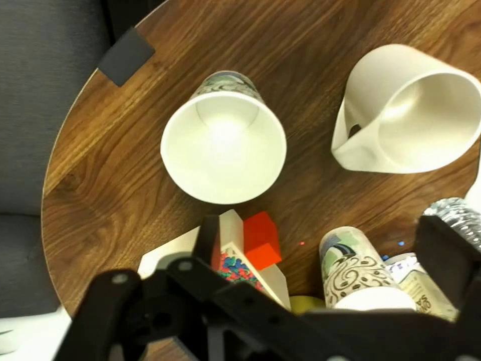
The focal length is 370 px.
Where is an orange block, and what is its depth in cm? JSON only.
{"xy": [261, 242], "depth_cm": 39.0}
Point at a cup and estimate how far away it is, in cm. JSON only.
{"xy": [415, 99], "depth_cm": 33.4}
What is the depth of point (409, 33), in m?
0.336
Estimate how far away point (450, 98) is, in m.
0.293
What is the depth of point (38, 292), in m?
1.045
